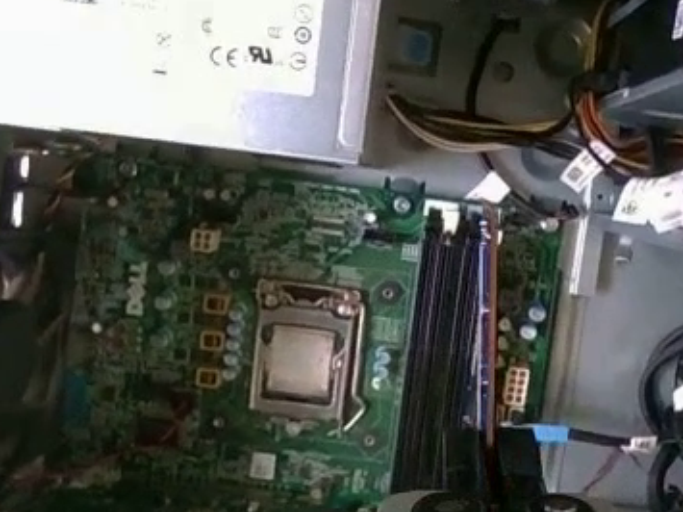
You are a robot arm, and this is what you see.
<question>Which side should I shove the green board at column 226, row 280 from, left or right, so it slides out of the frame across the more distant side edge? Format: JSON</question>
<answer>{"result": "left"}</answer>
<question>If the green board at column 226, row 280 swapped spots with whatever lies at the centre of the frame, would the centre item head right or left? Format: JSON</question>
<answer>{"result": "left"}</answer>
